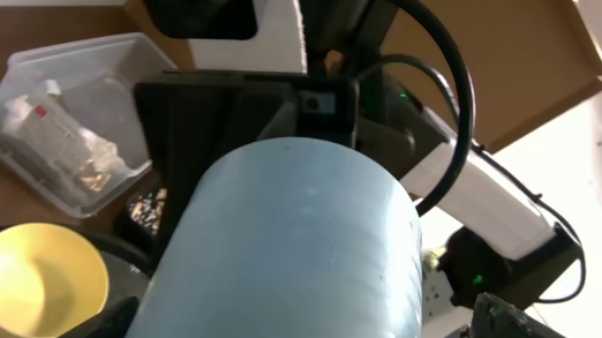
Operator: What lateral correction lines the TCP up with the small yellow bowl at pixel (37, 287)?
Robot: The lateral shift required before the jaws line up with the small yellow bowl at pixel (37, 287) is 11.3 in left.
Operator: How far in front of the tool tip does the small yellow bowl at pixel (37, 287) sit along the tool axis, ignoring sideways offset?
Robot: Looking down the gripper's axis, the fingertips are behind the small yellow bowl at pixel (37, 287) by 9.1 in.
